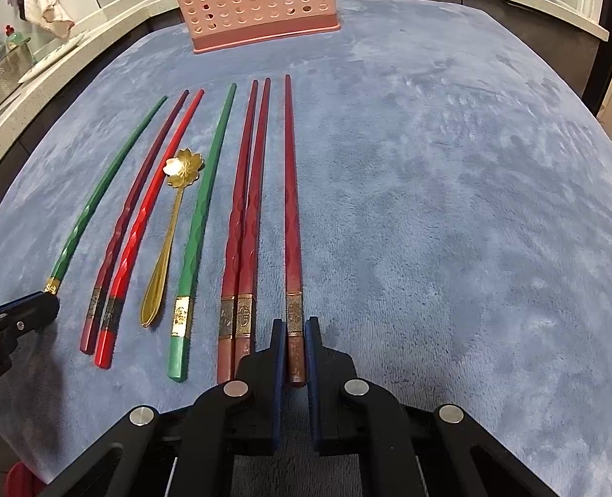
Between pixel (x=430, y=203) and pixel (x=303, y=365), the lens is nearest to pixel (x=303, y=365).
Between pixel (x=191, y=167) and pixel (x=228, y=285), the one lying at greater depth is pixel (x=191, y=167).
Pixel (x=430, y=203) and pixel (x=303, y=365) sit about 10.4 cm from each other.
